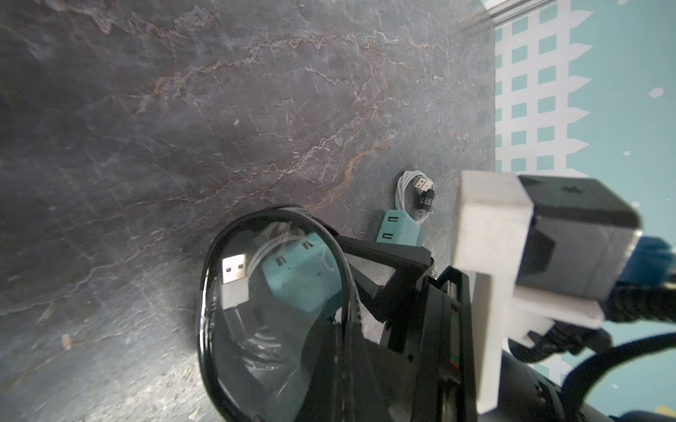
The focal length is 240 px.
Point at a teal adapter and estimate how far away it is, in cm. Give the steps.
Pixel: (400, 229)
Edges: (380, 225), (420, 229)
Apparent size = sqrt((420 - 380)^2 + (229 - 225)^2) = 40 px
True size ≈ 4.2 cm
Depth = focal length * true size / apparent size = 240 * 4.2 / 40 = 25.2 cm
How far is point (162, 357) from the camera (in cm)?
12.1
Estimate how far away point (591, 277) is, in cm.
7.2
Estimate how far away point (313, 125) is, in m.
0.184
